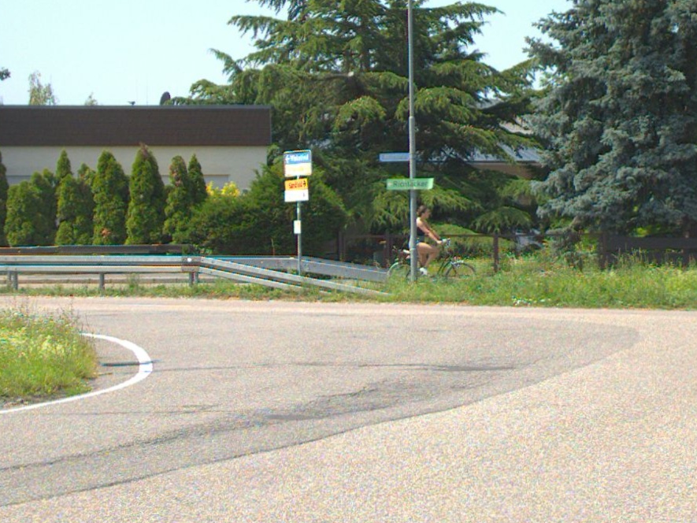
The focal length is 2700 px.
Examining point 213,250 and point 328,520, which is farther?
point 213,250

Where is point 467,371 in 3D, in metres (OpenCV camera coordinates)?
(1.05, 0.97, 23.82)

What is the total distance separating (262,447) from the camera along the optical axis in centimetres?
1662

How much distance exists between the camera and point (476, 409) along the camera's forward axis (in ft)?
65.0

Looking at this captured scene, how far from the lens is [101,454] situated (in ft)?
53.3

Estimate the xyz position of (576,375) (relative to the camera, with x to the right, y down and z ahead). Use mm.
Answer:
(1960, 969, 23161)

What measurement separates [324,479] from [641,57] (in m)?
51.2

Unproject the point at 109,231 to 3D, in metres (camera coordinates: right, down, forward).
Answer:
(-5.78, -0.71, 65.27)

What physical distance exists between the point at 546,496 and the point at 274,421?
4921 millimetres

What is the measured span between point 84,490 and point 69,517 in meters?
1.31

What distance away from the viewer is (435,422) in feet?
60.6

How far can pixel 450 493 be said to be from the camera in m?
14.1

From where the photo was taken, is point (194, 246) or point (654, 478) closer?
point (654, 478)

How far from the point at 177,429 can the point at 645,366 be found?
711cm

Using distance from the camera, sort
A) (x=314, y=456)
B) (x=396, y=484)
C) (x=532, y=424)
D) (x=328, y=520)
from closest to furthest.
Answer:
(x=328, y=520) → (x=396, y=484) → (x=314, y=456) → (x=532, y=424)

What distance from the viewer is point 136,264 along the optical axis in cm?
5264

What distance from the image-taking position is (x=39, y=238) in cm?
6536

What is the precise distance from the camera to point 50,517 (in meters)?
12.8

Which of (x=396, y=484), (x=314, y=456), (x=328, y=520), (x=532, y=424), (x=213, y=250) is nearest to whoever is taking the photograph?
(x=328, y=520)

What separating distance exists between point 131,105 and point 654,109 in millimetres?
15219

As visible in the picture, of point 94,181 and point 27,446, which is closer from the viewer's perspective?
point 27,446

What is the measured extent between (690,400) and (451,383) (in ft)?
9.36

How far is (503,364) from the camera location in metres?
24.9
